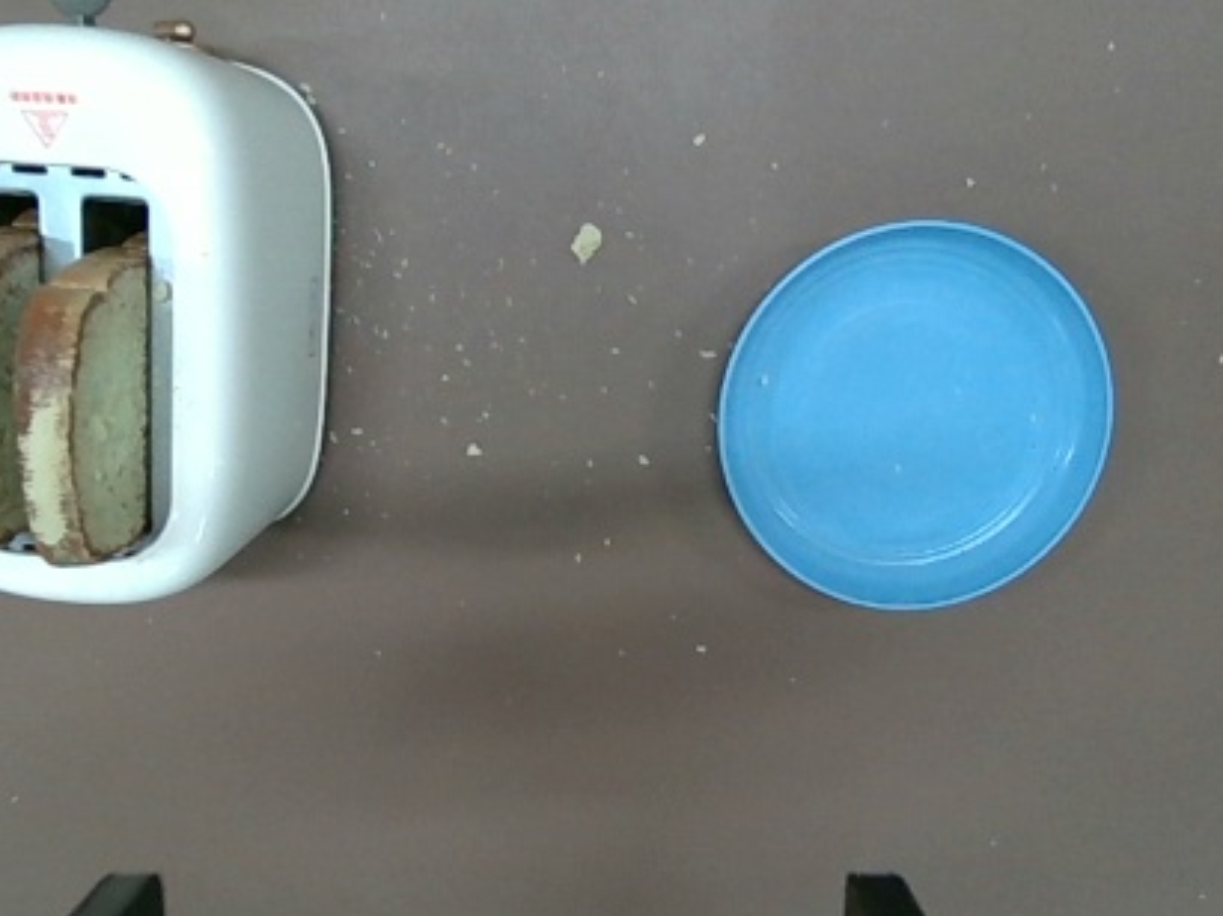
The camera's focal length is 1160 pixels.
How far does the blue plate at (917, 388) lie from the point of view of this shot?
As far as I can tell, the blue plate at (917, 388) is 59.3 centimeters from the camera.
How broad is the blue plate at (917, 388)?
The real-world width of the blue plate at (917, 388) is close to 19.6 centimeters.
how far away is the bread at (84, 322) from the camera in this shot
From the lens, the bread at (84, 322) is about 37.6 centimeters away.
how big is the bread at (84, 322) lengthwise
Measured end to end, the bread at (84, 322) is approximately 10.5 centimeters.
